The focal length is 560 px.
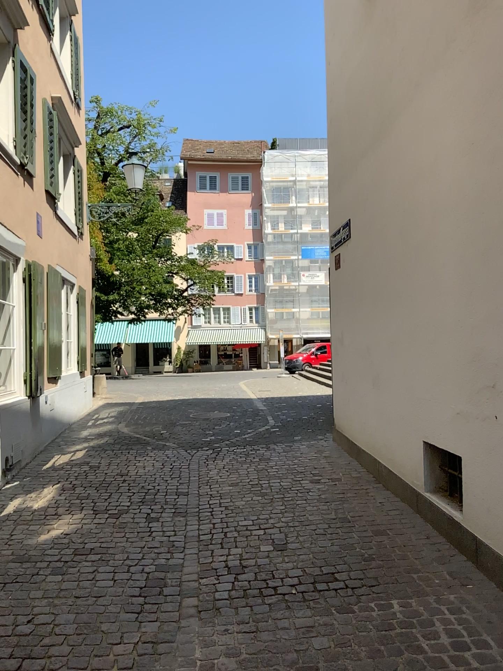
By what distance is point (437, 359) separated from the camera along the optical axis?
3795 millimetres

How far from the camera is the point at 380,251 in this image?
16.3 ft

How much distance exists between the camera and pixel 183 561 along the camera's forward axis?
352cm

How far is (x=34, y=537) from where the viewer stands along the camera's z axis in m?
3.93

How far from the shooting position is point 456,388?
3510 millimetres

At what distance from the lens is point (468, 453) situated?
10.9ft

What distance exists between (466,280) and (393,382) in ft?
5.03

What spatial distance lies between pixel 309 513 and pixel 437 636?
1.76m

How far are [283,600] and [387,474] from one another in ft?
7.30

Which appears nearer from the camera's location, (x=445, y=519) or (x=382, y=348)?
(x=445, y=519)

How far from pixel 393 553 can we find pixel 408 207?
246 cm

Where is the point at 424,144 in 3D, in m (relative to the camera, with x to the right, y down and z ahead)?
(1.19, -1.31, 3.88)

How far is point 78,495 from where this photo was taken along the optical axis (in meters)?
4.97

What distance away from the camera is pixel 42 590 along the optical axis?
3.14m

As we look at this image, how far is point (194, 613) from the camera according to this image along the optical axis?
2.88 meters

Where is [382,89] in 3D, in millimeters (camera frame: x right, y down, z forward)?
(1095, -2059, 4723)

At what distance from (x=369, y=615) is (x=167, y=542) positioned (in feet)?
5.10

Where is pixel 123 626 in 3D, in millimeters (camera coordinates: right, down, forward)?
(-639, 1445, 2766)

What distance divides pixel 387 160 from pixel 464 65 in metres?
1.38
